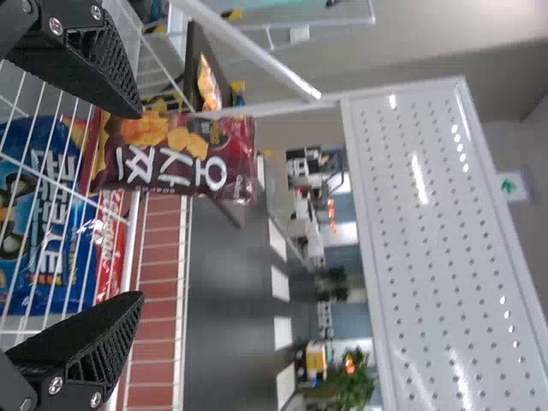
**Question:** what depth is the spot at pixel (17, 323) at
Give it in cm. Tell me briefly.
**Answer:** The estimated depth of the spot at pixel (17, 323) from the camera is 40.9 cm.

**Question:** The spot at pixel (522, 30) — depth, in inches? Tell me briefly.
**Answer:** The spot at pixel (522, 30) lies at roughly 69.5 in from the camera.

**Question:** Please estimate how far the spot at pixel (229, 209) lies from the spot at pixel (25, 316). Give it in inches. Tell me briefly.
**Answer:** The spot at pixel (229, 209) and the spot at pixel (25, 316) are 49.3 in apart.

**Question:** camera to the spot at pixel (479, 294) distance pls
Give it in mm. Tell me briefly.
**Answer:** The range from the camera to the spot at pixel (479, 294) is 403 mm.

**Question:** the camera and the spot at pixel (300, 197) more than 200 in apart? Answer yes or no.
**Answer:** Yes.

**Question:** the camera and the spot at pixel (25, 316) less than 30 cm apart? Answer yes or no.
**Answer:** No.

